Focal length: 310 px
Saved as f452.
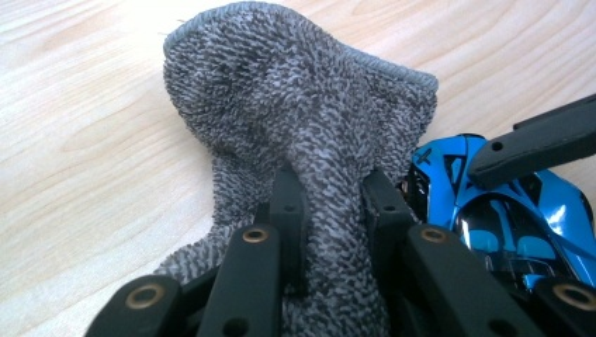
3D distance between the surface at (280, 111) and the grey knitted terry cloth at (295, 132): 0.7 cm
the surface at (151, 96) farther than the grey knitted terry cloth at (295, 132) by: 5.8 cm
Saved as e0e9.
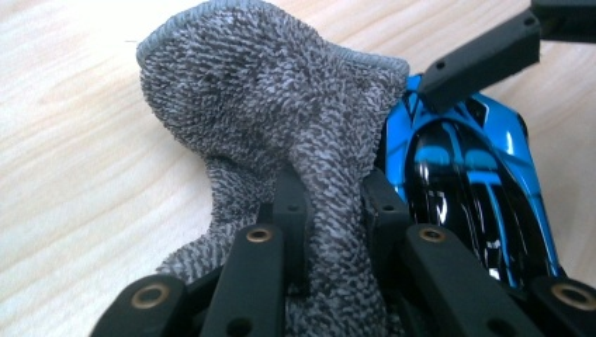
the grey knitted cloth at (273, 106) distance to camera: 8.5 cm
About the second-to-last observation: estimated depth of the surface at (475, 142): 12.2 cm
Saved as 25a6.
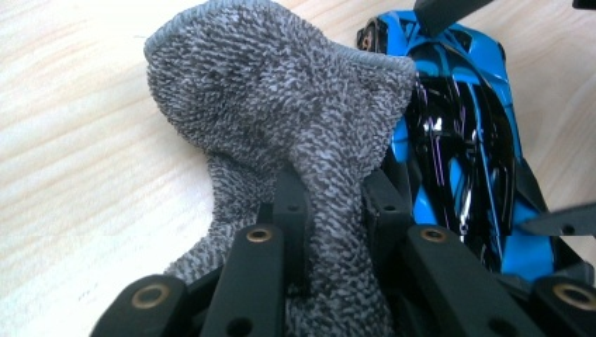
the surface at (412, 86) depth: 10.5 cm
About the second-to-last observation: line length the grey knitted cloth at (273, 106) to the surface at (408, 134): 5.9 cm
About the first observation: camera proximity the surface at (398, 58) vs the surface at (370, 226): the surface at (370, 226)
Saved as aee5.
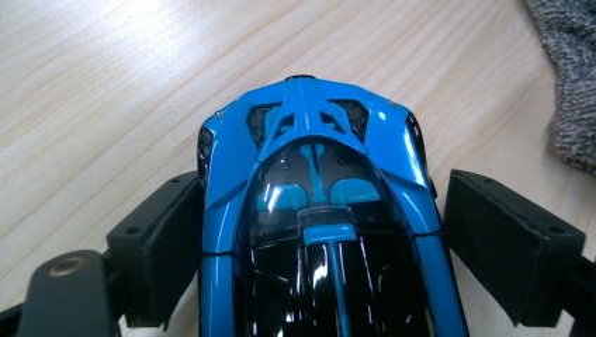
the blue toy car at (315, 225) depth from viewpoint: 7.3 cm
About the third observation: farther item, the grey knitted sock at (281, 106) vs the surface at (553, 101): the surface at (553, 101)
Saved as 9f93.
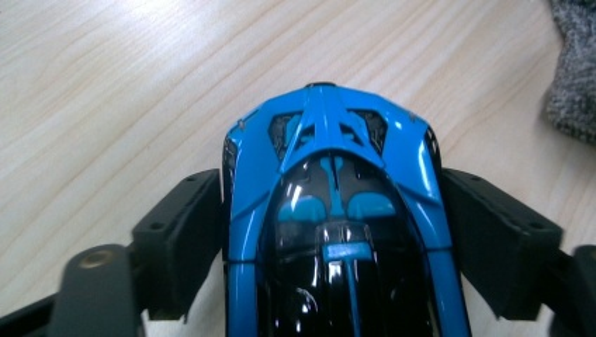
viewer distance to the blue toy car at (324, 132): 7.5 cm
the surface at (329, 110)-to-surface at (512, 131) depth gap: 4.5 cm
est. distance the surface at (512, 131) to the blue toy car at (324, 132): 9.4 cm
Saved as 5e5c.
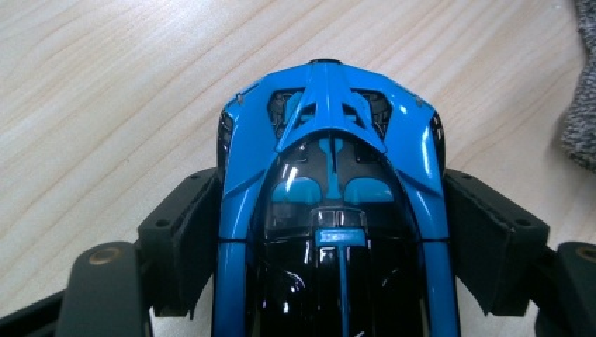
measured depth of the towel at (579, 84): 12.2 cm
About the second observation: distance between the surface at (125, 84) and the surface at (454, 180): 14.7 cm
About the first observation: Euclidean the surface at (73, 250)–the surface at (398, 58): 17.5 cm
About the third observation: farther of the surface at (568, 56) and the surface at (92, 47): the surface at (568, 56)
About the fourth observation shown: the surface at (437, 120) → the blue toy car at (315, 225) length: 8.0 cm
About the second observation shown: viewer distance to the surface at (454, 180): 10.9 cm
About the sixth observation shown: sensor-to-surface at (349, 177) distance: 7.8 cm
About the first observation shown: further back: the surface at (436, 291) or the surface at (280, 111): the surface at (280, 111)
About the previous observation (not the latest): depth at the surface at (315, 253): 6.7 cm
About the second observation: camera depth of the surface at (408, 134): 11.7 cm
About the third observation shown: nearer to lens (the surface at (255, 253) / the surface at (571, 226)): the surface at (255, 253)
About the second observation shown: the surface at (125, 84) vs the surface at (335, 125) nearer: the surface at (335, 125)
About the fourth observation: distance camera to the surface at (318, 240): 7.1 cm
